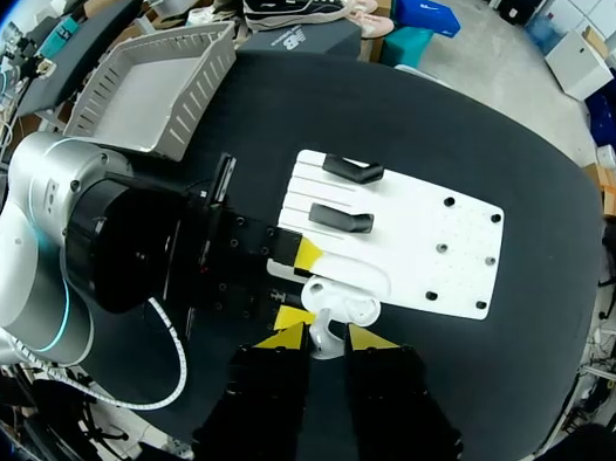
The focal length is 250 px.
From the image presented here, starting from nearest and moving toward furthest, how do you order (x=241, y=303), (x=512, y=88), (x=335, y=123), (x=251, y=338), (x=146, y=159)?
(x=241, y=303), (x=251, y=338), (x=335, y=123), (x=146, y=159), (x=512, y=88)

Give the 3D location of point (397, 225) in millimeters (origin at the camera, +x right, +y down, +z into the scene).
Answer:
(107, -6, 282)

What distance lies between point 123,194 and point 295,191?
0.221m

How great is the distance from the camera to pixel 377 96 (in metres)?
0.314

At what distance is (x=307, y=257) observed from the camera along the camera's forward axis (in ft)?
0.485

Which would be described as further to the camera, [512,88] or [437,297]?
[512,88]

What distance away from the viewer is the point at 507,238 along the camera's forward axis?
0.894ft

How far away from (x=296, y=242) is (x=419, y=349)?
0.784 ft

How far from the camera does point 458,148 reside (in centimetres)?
29.5

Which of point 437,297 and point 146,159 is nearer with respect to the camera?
point 437,297

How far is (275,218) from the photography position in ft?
0.989

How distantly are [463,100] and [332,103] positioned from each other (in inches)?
8.72

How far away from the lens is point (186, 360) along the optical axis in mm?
288

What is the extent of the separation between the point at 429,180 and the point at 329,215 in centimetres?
14.7

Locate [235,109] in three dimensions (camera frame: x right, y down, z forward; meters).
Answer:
(-0.111, -0.181, 0.329)

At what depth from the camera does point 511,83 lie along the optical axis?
1.077 meters

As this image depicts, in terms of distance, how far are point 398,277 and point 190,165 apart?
32.1 centimetres

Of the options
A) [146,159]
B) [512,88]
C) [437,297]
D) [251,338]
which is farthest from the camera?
[512,88]

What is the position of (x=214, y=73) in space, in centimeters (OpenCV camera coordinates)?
(-15.1, -24.6, 31.1)

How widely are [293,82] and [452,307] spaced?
39.0 centimetres

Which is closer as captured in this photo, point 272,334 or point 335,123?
point 272,334

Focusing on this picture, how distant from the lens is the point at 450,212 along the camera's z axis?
0.278 m

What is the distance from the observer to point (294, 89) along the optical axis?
0.326m
